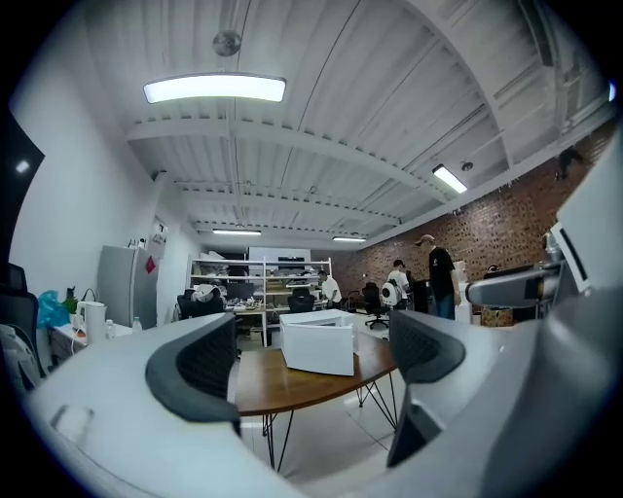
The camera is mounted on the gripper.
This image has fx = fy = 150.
camera range to pixel (326, 234)	5.23 meters.
